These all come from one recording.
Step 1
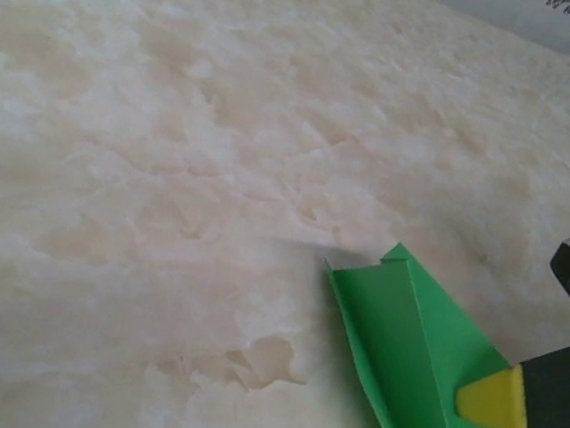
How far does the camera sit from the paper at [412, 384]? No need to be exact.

26 centimeters

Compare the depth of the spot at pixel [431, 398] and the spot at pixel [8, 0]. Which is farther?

the spot at pixel [8, 0]

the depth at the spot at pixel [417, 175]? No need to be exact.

44 centimeters

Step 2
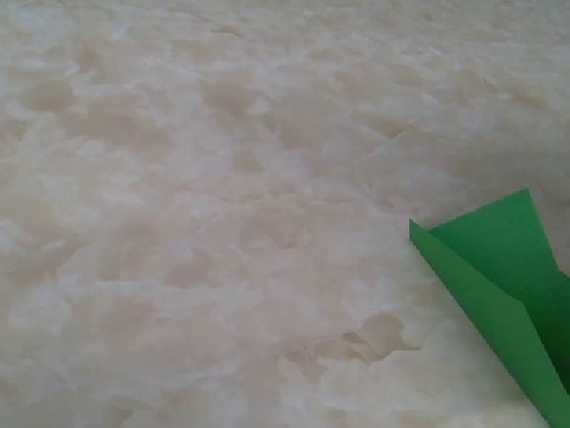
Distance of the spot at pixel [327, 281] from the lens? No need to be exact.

33 centimeters

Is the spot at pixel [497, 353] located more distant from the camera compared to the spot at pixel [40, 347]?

yes

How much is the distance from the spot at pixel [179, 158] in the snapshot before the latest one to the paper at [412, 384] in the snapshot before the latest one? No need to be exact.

18 centimeters

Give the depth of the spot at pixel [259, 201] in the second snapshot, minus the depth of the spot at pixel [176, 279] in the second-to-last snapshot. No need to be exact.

9 centimeters

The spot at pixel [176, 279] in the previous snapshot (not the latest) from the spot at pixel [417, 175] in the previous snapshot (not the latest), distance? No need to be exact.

24 centimeters

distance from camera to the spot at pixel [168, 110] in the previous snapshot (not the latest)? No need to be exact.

33 centimeters

